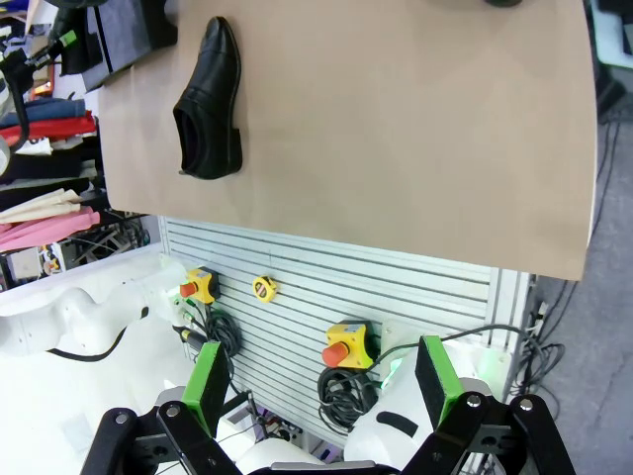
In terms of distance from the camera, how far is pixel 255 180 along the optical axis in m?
0.574

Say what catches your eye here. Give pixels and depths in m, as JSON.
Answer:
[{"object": "shoe", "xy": [210, 99], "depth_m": 0.499}]

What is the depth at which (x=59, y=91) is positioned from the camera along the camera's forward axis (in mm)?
4406

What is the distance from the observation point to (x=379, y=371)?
0.675m

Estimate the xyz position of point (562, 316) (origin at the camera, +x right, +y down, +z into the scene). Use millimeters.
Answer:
(867, 259, 1050)

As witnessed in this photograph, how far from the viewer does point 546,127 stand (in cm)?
30.0

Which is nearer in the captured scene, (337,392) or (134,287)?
(337,392)

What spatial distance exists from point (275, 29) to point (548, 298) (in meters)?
1.169

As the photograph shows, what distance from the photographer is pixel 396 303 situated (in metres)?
0.630

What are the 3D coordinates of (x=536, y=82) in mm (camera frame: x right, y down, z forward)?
(222, -163, 291)

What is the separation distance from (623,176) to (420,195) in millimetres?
955

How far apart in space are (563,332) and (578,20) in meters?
1.165

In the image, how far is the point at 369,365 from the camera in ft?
2.128

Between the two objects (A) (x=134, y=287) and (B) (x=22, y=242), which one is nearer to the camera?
(A) (x=134, y=287)

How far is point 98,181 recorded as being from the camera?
5.738 feet

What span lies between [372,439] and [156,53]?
839 millimetres

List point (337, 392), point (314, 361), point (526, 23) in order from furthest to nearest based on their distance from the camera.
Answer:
1. point (314, 361)
2. point (337, 392)
3. point (526, 23)

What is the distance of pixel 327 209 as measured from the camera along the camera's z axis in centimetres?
50.2
